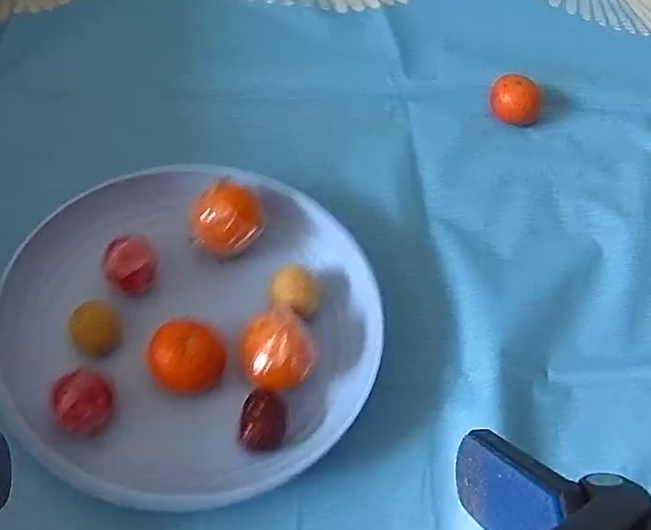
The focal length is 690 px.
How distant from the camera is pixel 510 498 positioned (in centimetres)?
11.7

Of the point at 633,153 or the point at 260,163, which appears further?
the point at 633,153

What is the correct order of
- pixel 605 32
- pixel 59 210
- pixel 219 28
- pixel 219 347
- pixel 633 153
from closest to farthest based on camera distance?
pixel 219 347
pixel 59 210
pixel 633 153
pixel 219 28
pixel 605 32

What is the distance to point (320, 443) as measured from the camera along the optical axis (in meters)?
0.304

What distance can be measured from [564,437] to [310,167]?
22.6 cm

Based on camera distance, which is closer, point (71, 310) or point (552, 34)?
point (71, 310)

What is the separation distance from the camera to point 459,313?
1.244 feet

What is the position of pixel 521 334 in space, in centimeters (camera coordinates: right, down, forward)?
(11.0, 3.8, 37.3)

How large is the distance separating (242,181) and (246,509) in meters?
0.183

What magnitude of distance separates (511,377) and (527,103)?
0.680 ft

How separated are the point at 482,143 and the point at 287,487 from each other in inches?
10.70

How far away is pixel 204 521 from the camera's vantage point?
0.297 m

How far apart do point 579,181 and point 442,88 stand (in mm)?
121

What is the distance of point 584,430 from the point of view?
1.120 feet

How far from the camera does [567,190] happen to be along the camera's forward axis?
1.458 ft

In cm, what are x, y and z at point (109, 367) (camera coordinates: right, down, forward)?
(-10.8, 5.2, 33.1)

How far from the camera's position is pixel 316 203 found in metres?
0.419

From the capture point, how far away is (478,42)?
52.9cm

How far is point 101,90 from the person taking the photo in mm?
458

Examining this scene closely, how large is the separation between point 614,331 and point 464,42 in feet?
0.875

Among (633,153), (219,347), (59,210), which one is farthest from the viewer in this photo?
(633,153)

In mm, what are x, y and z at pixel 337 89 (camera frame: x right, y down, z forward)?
(10, -125, 481)

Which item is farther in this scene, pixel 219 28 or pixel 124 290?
pixel 219 28
